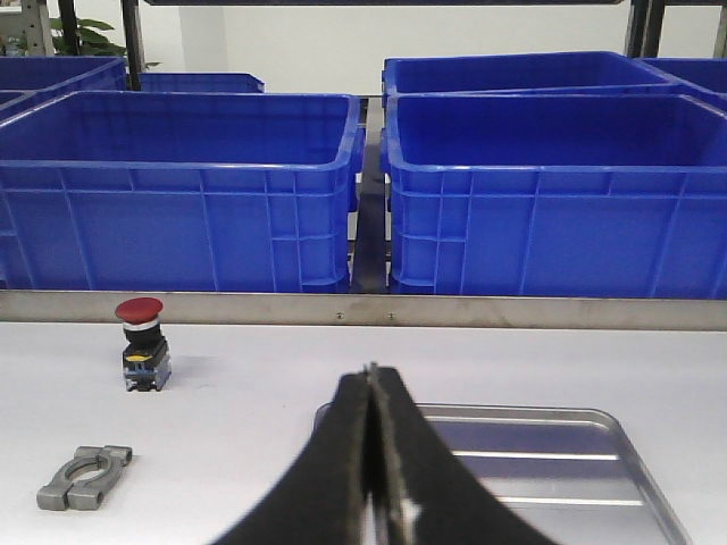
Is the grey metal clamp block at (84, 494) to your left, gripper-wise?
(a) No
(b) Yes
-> (b) Yes
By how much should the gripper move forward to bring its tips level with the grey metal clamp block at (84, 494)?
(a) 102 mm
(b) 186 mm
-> (b) 186 mm
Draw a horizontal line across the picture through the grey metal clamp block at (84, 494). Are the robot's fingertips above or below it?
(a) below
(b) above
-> (b) above
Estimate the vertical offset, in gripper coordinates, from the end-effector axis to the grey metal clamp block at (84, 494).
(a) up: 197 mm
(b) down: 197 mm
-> (b) down: 197 mm
